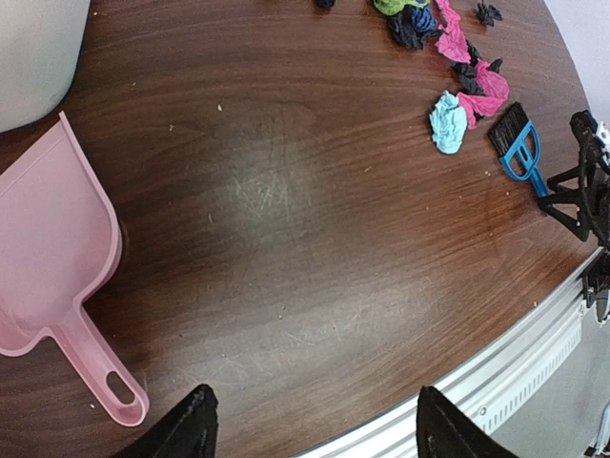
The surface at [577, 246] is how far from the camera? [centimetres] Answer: Estimated at 40.0 centimetres.
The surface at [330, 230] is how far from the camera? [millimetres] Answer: The camera is 250 millimetres from the surface at [330, 230].
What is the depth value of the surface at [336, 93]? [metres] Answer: I'd estimate 0.257 metres.
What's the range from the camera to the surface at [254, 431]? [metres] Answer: About 0.222 metres.
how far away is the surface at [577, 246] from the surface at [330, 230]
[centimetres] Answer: I'd say 44.2 centimetres.
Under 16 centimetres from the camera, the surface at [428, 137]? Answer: No
